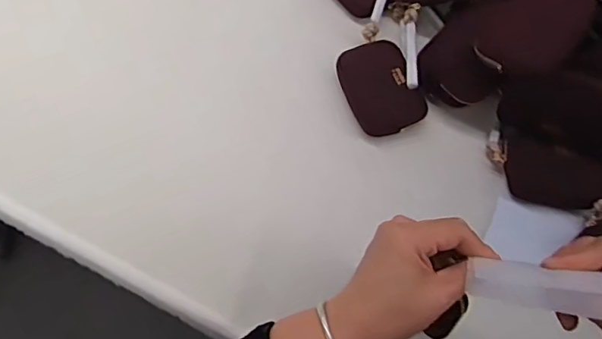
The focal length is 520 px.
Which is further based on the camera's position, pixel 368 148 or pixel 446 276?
pixel 368 148

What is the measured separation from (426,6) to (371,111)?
7.09 inches

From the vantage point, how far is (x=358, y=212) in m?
0.588

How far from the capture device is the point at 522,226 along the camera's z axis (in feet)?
1.928

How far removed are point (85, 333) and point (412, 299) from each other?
3.988 feet

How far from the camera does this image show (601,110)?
57.2 cm

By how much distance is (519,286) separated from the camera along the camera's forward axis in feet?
1.175

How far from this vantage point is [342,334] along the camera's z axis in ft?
1.161

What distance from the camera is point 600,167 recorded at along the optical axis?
58.4 centimetres

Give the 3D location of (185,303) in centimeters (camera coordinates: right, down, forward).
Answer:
(-12.1, 14.0, 54.5)

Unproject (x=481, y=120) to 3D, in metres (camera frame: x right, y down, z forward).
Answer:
(0.215, -0.059, 0.627)

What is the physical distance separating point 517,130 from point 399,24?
0.194m

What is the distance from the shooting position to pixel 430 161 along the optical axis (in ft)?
1.986

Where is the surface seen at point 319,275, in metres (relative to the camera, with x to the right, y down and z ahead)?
(0.020, 0.114, 0.565)

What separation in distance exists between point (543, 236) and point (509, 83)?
17.1 centimetres

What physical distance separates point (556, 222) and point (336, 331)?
0.340 meters

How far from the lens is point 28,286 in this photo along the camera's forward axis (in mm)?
1325

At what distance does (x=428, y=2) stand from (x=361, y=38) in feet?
0.373

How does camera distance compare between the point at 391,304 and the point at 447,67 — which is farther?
the point at 447,67

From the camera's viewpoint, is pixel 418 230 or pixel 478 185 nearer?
pixel 418 230

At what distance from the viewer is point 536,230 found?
1.911 ft
